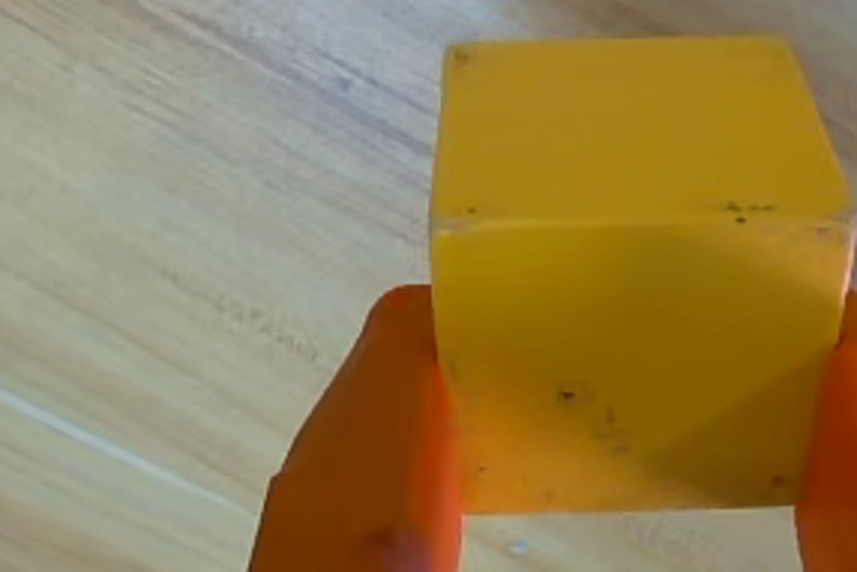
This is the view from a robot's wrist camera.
the yellow cube seen at (639, 220) depth value	12 centimetres
gripper opening for the yellow cube seen at (639, 220)	4 centimetres
